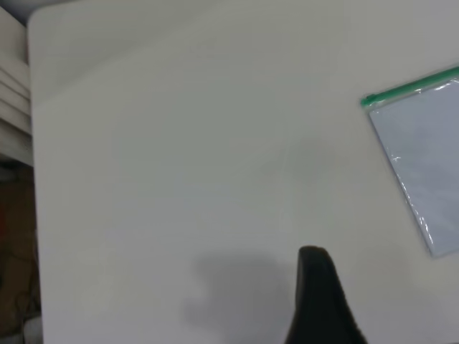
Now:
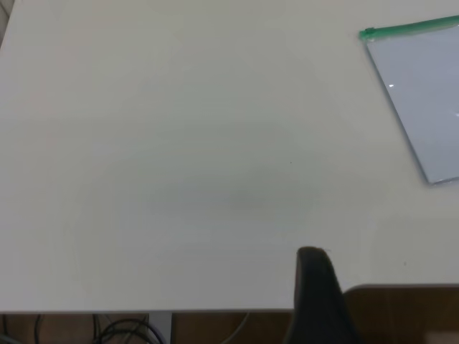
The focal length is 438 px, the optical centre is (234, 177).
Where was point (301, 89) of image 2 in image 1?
[311, 170]
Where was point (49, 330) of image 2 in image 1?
hidden
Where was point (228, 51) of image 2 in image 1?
[240, 138]
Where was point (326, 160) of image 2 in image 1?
[340, 241]
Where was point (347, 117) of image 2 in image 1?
[356, 195]
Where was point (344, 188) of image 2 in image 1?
[358, 267]
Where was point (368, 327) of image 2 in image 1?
hidden
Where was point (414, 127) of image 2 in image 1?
[418, 199]
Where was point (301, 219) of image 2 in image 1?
hidden
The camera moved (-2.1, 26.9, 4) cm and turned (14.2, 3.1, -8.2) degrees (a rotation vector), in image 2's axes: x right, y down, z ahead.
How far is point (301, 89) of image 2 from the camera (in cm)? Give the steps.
Match in image 1: (311, 170)
Lens distortion: small
Without the rotation = (311, 170) rotated by (-14.2, -3.1, 8.2) degrees = (281, 289)
Shift in y = 289 − 89 = 200 px
Pixels from centre = 289 − 177 = 112 px
Depth = (focal length × move down − pixels from centre × move ahead) / shift = (438 × 26.9 − 112 × 4) / 200 = (11782.2 − 448) / 200 = 11334.2 / 200 = 56.7 cm
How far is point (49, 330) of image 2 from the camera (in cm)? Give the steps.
Match in image 1: hidden, so can't triangulate
Depth by eye ≈ 117.1 cm
